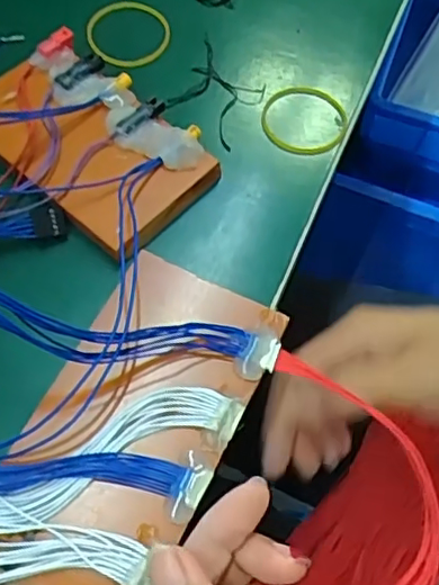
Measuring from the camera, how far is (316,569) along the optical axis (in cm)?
36.1

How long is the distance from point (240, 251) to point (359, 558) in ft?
0.60

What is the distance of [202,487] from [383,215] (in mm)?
514

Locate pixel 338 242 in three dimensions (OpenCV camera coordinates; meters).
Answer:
(0.132, -0.056, 0.738)

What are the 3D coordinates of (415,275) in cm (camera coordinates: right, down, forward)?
(22.0, -2.0, 74.3)

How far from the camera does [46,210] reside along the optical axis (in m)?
0.31

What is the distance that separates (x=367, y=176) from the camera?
2.437 feet

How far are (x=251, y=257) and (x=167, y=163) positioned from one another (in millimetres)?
62

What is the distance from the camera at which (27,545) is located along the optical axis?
0.24 metres

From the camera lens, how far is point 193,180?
321 mm

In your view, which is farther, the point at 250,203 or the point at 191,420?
the point at 250,203

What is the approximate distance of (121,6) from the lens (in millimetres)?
381

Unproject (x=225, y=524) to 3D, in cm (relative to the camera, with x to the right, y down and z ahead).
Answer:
(0.2, 8.4, 24.0)

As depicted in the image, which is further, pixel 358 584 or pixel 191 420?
pixel 358 584

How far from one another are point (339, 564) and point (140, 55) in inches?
11.83

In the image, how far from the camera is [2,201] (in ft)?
1.00

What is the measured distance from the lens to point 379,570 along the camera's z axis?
0.36 metres

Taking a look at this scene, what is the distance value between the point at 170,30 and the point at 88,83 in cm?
7.4

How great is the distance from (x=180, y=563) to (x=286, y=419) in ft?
0.36

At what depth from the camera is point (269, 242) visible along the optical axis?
31.6 cm

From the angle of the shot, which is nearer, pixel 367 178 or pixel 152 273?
pixel 152 273

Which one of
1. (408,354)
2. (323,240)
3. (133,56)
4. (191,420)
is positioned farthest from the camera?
(323,240)

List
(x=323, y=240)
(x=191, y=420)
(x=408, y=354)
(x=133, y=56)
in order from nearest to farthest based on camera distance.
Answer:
(x=191, y=420)
(x=408, y=354)
(x=133, y=56)
(x=323, y=240)
